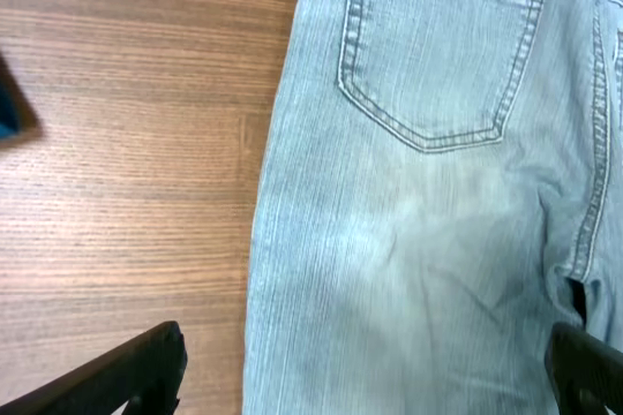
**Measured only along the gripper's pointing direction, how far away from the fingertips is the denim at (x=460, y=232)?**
148 mm.

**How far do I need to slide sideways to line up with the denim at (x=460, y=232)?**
Right 62 mm.

